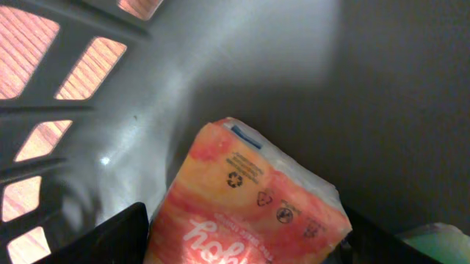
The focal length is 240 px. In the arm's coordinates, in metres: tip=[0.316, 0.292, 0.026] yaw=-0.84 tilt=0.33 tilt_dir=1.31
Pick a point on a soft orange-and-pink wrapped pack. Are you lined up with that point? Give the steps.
Soft orange-and-pink wrapped pack: at (250, 205)
Where the gripper would land: (234, 216)
Error right in the picture ≈ 0.009 m
Error up in the picture ≈ 0.017 m
Picture right, in the arm's axes = (cos(yaw), sin(yaw)) = (cos(-0.84), sin(-0.84)) = (0.667, -0.745)
Picture up, in the arm's axes = (-sin(yaw), cos(yaw)) = (0.745, 0.667)
Move = error right · picture right + error up · picture up = 0.009 · (0.667, -0.745) + 0.017 · (0.745, 0.667) = (0.019, 0.005) m
New position = tip + move = (0.316, 0.292) + (0.019, 0.005) = (0.335, 0.297) m
Distance to move = √(0.019² + 0.005²) = 0.01965 m
Lined up (within 0.02 m)? 0.01965 < 0.02, so yes
